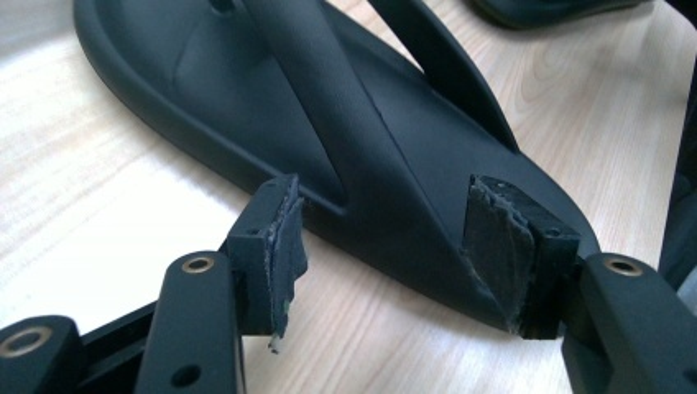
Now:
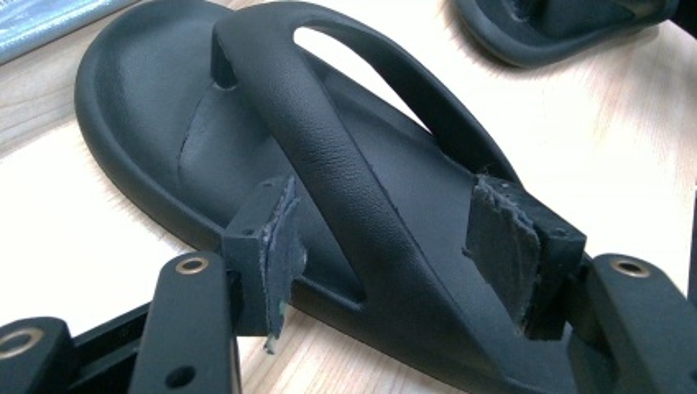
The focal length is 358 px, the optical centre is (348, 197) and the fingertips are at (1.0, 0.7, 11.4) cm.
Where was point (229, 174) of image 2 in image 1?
[223, 90]
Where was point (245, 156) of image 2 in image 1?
[242, 77]
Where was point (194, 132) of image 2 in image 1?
[191, 49]
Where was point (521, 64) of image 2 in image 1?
[515, 25]
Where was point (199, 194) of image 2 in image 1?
[194, 103]
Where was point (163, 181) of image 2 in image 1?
[160, 88]
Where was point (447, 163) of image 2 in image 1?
[440, 100]
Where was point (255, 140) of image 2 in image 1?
[252, 62]
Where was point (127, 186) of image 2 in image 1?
[124, 91]
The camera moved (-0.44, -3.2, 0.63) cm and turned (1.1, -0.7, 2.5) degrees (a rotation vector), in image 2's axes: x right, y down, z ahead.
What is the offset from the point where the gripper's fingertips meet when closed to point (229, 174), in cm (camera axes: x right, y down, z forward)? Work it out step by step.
Same point in image 1: (223, 90)
Lens distortion: small
Corrected for the turn = (223, 90) rotated by (-1.1, 0.7, -2.5) degrees = (224, 103)
Shift in y = 103 - 174 = -71 px
Pixels from centre = 103 - 197 = -94 px
Depth = (focal length · move down - pixels from centre · move ahead) / shift = (358 · (-3.2) - (-94) · 0.63) / (-71) = (-1145.6 - (-59.22)) / (-71) = -1086.38 / (-71) = 15.3 cm
Right of the camera = (x - centre x) · depth / focal length = (229 - 348) · 15.3 / 358 = -5.1 cm
Down from the camera = (y - centre y) · depth / focal length = (174 - 197) · 15.3 / 358 = -1.0 cm
From the fingertips = (right, down, depth) - fingertips = (-5.1, -1.0, 15.3) - (1.0, 0.7, 11.4) = (-6.1, -1.7, 3.9) cm
Between the fingers? no
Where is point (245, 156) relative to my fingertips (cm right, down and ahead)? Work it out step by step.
Same point in image 1: (242, 77)
Lens distortion: small
Corrected for the turn = (242, 77) rotated by (-1.1, 0.7, -2.5) degrees = (242, 90)
Shift in y = 90 - 156 = -66 px
Pixels from centre = 90 - 197 = -107 px
Depth = (focal length · move down - pixels from centre · move ahead) / shift = (358 · (-3.2) - (-107) · 0.63) / (-66) = (-1145.6 - (-67.41)) / (-66) = -1078.19 / (-66) = 16.3 cm
Right of the camera = (x - centre x) · depth / focal length = (245 - 348) · 16.3 / 358 = -4.7 cm
Down from the camera = (y - centre y) · depth / focal length = (156 - 197) · 16.3 / 358 = -1.9 cm
From the fingertips = (right, down, depth) - fingertips = (-4.7, -1.9, 16.3) - (1.0, 0.7, 11.4) = (-5.7, -2.6, 4.9) cm
Between the fingers? no
